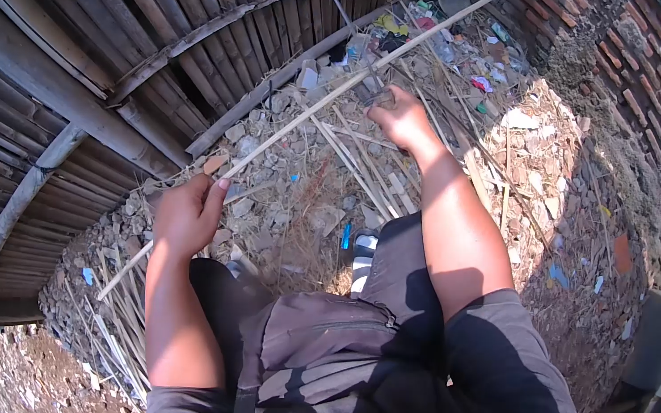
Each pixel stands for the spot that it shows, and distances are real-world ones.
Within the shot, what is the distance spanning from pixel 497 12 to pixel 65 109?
1.599 meters

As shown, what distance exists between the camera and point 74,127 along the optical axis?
0.370 meters

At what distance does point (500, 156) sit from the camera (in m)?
0.834

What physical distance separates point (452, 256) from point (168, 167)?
736 mm

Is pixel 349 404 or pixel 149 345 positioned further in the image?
pixel 149 345

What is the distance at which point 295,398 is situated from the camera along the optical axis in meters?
0.283

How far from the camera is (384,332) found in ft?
1.140

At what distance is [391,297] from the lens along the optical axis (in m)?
0.403

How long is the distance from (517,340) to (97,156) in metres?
0.889

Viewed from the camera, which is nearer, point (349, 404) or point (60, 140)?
point (349, 404)

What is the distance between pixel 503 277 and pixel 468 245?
0.230 ft

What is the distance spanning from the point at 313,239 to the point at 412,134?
1.516 feet

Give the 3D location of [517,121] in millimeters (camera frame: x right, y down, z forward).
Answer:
(732, -309, 840)

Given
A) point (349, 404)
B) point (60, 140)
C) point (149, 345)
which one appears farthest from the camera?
point (60, 140)

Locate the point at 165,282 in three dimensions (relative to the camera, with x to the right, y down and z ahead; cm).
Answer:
(-19.5, 9.5, 27.8)

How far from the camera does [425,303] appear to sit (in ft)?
1.230

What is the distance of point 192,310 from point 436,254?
321 mm

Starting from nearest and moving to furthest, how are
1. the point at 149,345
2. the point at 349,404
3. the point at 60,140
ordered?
the point at 349,404, the point at 149,345, the point at 60,140

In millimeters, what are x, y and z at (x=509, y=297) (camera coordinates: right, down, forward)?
(218, 111, 267)

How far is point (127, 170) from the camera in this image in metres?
0.622

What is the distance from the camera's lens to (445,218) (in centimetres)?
33.6

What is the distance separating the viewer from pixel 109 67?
36.3 centimetres
